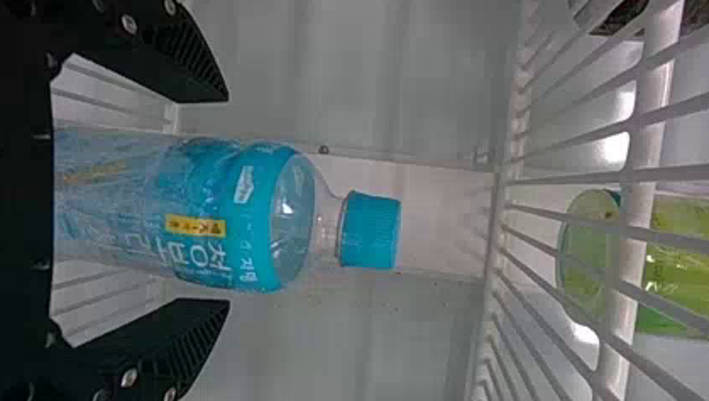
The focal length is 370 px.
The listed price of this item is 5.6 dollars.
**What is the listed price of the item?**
The listed price is 5.6 dollars.

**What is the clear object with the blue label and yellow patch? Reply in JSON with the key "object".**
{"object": "plastic bottle"}

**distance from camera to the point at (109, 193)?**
about 142 mm

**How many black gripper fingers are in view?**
There are two black gripper fingers in view.

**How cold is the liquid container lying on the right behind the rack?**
I can't tell its temperature from a photo.

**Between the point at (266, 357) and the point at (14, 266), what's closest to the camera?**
the point at (14, 266)

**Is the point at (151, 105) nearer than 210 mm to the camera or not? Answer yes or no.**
no

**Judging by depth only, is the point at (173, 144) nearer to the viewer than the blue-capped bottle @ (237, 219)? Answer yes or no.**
no

